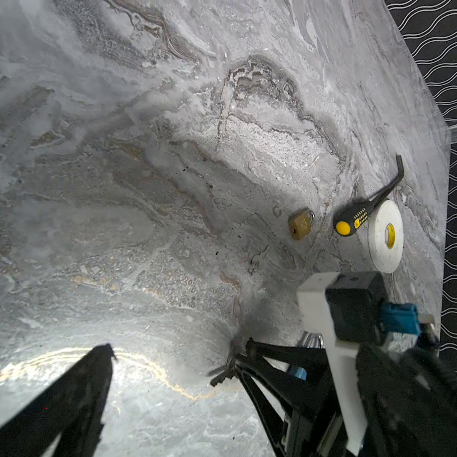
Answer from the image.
1. Nudging the brass padlock so it sits nearer the image's vertical centre line means moving it which way, right or left?
Left
2. Would sliding the tape roll a little leftward in the image bring it nearer to the brass padlock?
Yes
3. To come at the tape roll from its side facing the gripper, should you approach it from its right or left, in the camera's view?
Left
4. If the rule is 'grab the brass padlock unless it is farther from the camera than the tape roll', should the brass padlock be grabbed?
Yes
5. A robot reported the brass padlock as the less distant object compared with the tape roll. Was that report accurate?
Yes
